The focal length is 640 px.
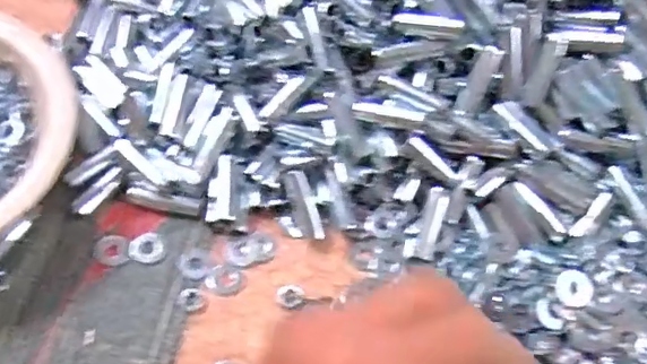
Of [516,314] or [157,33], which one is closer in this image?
[516,314]

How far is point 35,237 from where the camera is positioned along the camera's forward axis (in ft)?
1.148

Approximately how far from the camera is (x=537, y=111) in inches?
14.96

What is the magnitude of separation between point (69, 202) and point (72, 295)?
0.173ft

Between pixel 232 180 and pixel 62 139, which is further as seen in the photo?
pixel 232 180

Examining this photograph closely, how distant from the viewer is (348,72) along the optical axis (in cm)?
37.9

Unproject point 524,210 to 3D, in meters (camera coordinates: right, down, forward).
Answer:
(0.116, 0.017, 0.371)

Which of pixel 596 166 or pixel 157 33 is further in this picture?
pixel 157 33

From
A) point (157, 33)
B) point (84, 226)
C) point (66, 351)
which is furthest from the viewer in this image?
point (157, 33)

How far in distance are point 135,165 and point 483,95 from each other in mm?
209

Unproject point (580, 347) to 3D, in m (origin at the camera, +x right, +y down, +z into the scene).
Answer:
(0.136, 0.088, 0.339)

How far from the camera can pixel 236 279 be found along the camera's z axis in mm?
356

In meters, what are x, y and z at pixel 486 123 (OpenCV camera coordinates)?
(0.097, -0.034, 0.379)

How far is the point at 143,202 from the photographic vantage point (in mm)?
372

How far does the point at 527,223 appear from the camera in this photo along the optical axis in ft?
1.213

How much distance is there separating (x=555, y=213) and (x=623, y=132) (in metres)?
0.060

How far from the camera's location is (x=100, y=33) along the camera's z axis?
1.407ft

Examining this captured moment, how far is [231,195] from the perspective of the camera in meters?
0.364

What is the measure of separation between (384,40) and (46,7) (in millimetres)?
237

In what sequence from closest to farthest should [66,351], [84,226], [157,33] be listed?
[66,351] < [84,226] < [157,33]

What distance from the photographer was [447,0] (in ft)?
1.252

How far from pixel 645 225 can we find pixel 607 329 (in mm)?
62

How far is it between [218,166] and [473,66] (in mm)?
161
